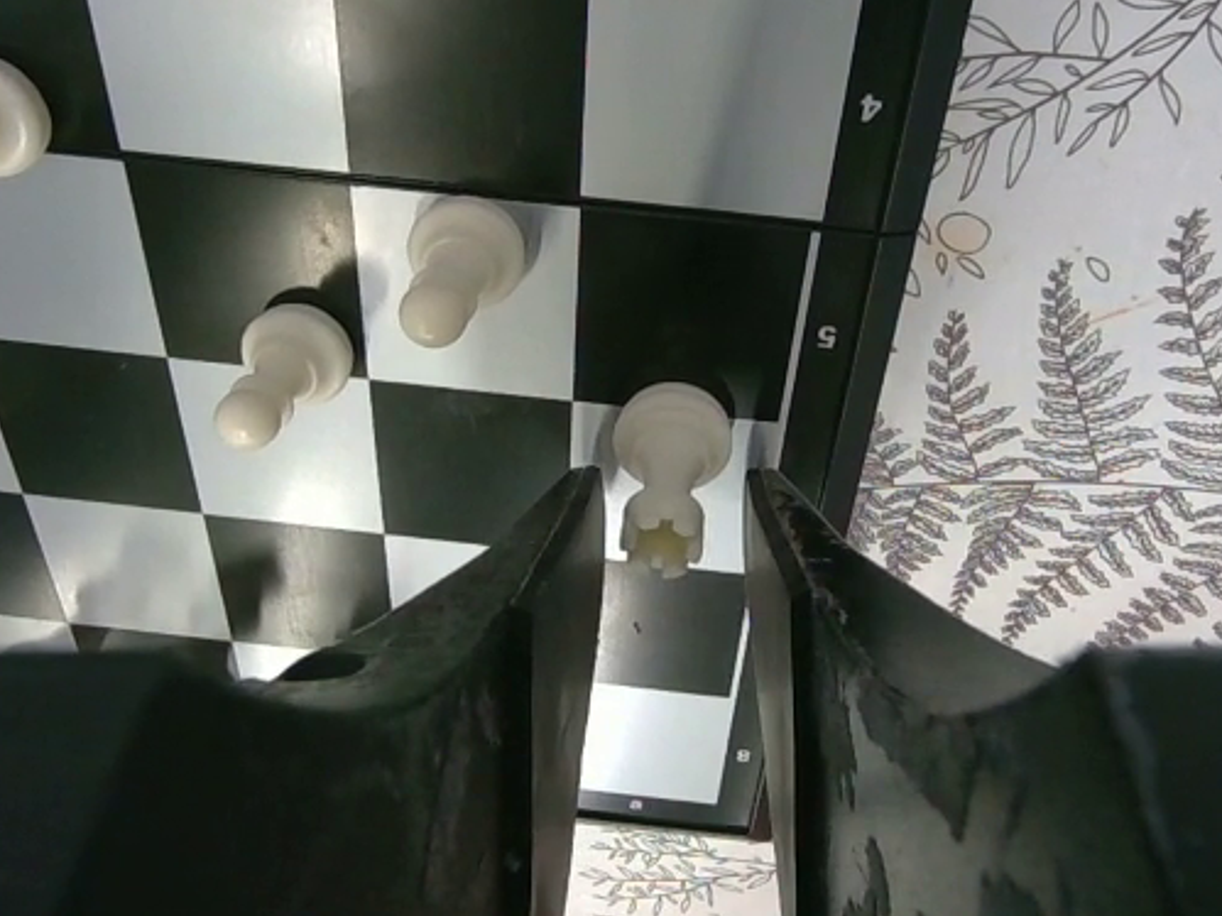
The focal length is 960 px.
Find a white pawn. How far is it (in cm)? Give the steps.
Position in the image: (295, 351)
Opposite edges: (214, 415), (339, 325)
Size in the image = √((339 − 214)² + (415 − 325)²) = 154 px
True size ≈ 2.2 cm
Distance from the camera = focal length × true size ÷ size in the image = 960 × 2.2 ÷ 154 = 13.7 cm
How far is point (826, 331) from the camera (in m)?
0.14
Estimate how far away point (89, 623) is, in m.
0.18
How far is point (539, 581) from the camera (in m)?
0.10
